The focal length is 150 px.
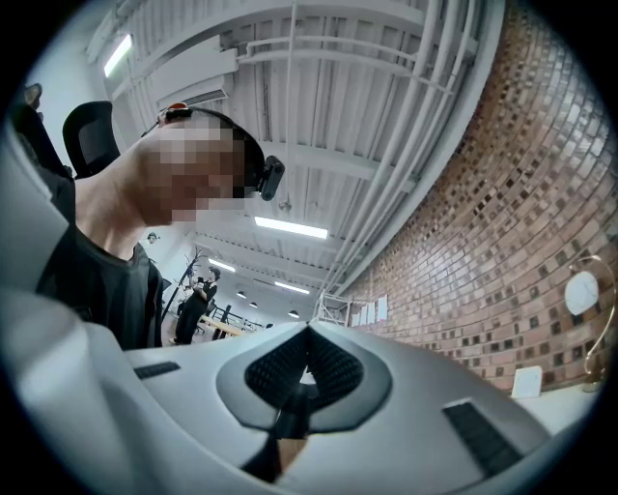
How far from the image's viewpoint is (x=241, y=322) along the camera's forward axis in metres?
3.842

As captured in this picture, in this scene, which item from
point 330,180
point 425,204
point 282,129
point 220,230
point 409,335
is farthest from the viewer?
point 220,230

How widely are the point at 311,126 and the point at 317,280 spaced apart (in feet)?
11.194

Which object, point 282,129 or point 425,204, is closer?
point 425,204

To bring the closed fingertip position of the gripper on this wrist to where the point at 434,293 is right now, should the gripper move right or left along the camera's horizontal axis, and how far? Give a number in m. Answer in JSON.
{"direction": "right", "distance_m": 0.925}

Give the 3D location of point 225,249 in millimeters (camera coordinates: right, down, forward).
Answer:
(-2471, 78, 3933)

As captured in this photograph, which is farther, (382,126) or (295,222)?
(295,222)

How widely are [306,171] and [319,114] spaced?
0.742 meters

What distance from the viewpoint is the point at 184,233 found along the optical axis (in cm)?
357.8

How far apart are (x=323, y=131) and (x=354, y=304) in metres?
2.632

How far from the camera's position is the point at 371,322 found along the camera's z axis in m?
1.657

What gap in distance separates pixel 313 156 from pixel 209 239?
407.9 centimetres

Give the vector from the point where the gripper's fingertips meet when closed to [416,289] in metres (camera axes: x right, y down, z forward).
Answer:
(0.929, 0.312, 0.961)

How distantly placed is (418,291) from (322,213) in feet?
6.000

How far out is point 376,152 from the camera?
57.33 inches

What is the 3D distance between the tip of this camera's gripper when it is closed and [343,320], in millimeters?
2995

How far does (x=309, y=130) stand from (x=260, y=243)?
280.9 centimetres

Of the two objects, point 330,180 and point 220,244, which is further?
point 220,244

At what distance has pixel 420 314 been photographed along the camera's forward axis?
92.7 cm

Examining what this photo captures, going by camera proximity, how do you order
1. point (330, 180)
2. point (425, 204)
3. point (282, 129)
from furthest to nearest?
point (330, 180) > point (282, 129) > point (425, 204)

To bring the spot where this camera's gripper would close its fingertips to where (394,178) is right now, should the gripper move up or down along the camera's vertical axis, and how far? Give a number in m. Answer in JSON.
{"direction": "up", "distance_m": 0.750}

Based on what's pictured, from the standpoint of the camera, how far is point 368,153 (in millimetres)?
1491

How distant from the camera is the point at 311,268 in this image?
389.1 centimetres

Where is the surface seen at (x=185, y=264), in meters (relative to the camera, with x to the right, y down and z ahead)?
(-3.795, 0.526, 3.669)

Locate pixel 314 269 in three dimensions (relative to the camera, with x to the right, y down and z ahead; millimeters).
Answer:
(124, 593, 3887)

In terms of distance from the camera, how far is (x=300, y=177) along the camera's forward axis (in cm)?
196.1

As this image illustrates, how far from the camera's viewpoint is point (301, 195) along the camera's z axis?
2226 mm
